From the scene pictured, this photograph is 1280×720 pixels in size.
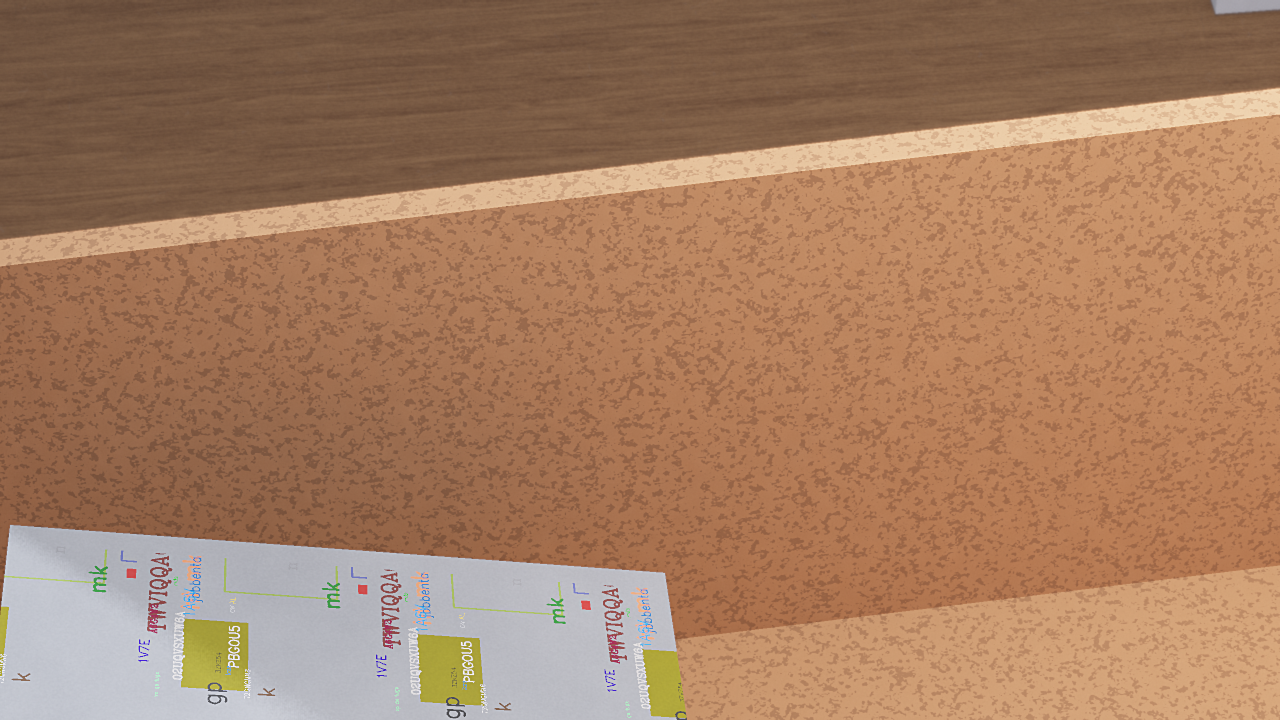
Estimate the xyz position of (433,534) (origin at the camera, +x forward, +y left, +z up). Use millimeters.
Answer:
(755, 59, -50)

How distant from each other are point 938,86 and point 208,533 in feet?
6.368

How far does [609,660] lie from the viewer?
0.654 meters

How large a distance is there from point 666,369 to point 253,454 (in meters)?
0.117

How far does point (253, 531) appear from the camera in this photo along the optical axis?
0.748m

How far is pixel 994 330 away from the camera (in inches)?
28.60

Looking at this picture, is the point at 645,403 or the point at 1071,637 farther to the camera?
the point at 1071,637

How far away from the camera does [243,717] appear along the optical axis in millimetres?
616

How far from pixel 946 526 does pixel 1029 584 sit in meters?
0.038

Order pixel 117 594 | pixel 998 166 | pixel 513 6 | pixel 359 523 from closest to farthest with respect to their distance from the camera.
pixel 117 594 < pixel 998 166 < pixel 359 523 < pixel 513 6

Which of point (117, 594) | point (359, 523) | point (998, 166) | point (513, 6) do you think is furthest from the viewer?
point (513, 6)

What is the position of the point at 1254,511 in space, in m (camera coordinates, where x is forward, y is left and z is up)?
(0.780, -0.182, -0.045)

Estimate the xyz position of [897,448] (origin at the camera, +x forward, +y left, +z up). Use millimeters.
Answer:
(751, -73, -25)

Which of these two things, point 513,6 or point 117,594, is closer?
point 117,594

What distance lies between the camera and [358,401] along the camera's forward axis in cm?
72.1

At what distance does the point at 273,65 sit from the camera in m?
2.740

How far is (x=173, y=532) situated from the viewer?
74.6 centimetres

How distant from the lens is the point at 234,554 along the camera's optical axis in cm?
65.5

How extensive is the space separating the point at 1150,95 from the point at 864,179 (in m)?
1.947

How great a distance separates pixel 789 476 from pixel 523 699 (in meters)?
0.144

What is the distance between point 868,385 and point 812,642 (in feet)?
0.307

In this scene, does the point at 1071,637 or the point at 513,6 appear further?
the point at 513,6

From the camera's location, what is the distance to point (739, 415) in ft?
2.419
